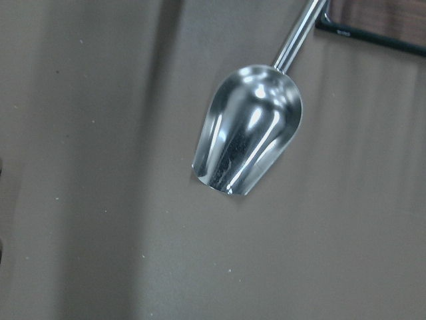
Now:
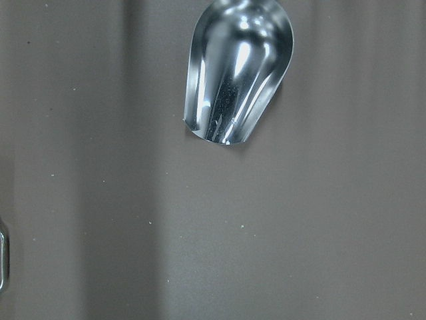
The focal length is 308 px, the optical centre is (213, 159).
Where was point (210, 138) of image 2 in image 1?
[213, 186]
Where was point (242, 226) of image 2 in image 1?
[230, 270]
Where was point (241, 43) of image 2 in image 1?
[255, 107]
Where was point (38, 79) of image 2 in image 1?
[60, 106]
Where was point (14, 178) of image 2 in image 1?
[19, 196]
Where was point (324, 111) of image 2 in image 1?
[317, 176]
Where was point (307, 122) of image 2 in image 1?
[301, 183]
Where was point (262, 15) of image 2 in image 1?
[277, 87]
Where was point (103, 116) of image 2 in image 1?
[116, 150]
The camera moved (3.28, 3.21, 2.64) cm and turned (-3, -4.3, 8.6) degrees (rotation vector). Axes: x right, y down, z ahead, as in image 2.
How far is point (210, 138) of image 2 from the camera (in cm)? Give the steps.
Match in image 1: (213, 186)
Lens distortion: small
With the camera's turn undone = (213, 186) rotated by (3, 4.3, -8.6) degrees = (239, 168)
Parallax in y = 168 − 138 = 30 px
Pixels from centre = 168 − 159 = 9 px
Depth = (focal length × move down − pixels from centre × move ahead) ÷ parallax = (308 × 3.21 − 9 × 2.64) ÷ 30 = (988.68 − 23.76) ÷ 30 = 964.92 ÷ 30 = 32.2 cm
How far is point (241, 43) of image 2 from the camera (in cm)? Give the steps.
Match in image 1: (255, 107)
Lens distortion: small
With the camera's turn undone = (255, 107) rotated by (3, 4.3, -8.6) degrees = (270, 82)
Parallax in y = 82 − 43 = 39 px
Pixels from centre = 82 − 159 = -77 px
Depth = (focal length × move down − pixels from centre × move ahead) ÷ parallax = (308 × 3.21 − (-77) × 2.64) ÷ 39 = (988.68 − (-203.28)) ÷ 39 = 1191.96 ÷ 39 = 30.6 cm
